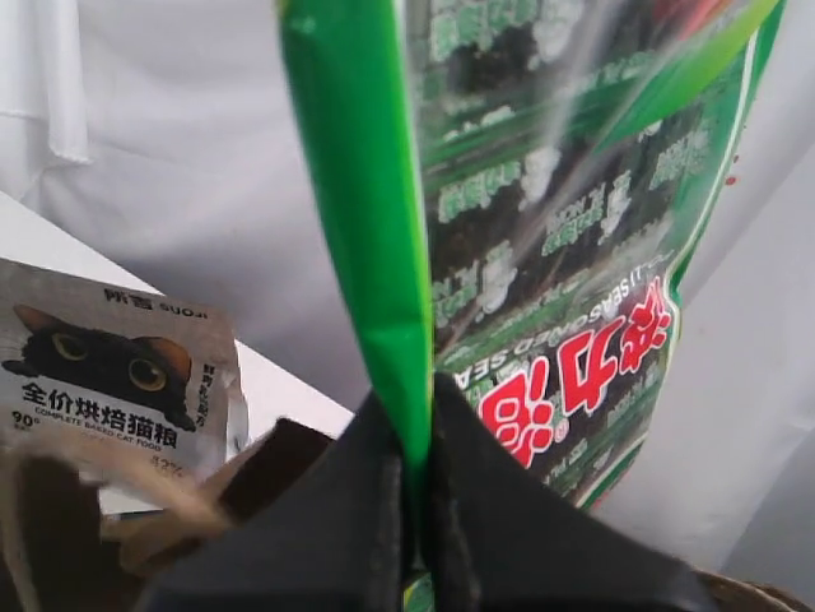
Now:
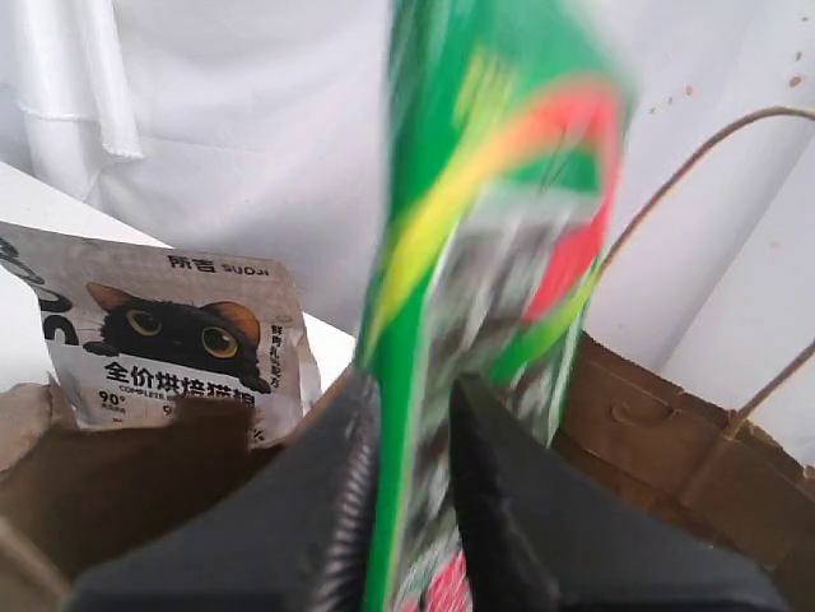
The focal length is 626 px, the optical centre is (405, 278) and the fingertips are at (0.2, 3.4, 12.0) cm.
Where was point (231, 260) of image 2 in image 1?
[169, 301]
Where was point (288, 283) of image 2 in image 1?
[226, 328]
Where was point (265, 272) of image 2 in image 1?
[204, 315]
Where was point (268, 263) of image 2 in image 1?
[207, 308]
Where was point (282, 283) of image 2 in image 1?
[219, 327]
